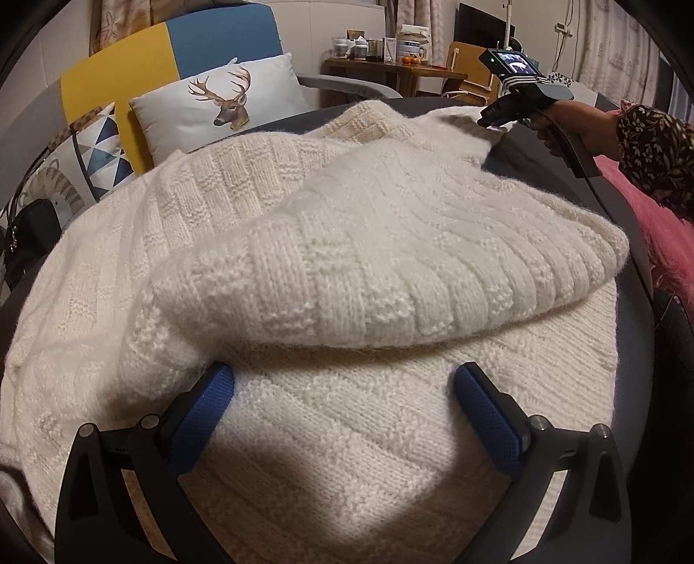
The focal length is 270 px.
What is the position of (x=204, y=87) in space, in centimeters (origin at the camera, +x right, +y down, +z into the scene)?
(-37.5, -55.4, 49.8)

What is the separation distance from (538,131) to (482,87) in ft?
5.787

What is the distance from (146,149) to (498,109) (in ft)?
2.744

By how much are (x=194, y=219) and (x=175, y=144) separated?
618 mm

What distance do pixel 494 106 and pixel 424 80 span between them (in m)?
1.370

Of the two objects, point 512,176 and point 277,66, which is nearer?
point 512,176

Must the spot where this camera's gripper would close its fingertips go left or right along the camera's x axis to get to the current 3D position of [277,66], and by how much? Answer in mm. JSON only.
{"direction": "left", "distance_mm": 201}

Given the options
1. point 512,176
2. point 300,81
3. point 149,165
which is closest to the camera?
point 512,176

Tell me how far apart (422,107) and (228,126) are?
501 millimetres

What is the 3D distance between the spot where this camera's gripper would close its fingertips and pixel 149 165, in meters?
0.807

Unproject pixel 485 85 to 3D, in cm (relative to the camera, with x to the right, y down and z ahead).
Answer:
(101.8, -146.1, 127.4)

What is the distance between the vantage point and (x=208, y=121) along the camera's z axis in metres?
0.542

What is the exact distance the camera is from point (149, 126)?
47.6 cm

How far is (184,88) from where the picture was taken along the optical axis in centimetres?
47.1

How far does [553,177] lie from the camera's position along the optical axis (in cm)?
28.3

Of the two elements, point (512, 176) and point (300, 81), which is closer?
point (512, 176)

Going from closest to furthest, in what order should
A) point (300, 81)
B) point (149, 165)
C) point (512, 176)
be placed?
point (512, 176)
point (149, 165)
point (300, 81)

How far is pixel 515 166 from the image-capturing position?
283mm

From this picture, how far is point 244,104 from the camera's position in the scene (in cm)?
57.9

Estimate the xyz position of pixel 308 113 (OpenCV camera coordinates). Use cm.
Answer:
(-5.6, -29.6, 37.4)

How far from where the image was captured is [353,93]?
610 mm

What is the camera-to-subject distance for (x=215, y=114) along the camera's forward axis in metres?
0.544

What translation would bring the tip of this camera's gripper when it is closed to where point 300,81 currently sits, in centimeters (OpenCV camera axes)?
(-14.2, -76.2, 58.2)

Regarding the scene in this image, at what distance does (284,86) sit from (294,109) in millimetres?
89

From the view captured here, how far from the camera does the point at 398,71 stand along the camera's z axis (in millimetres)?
783
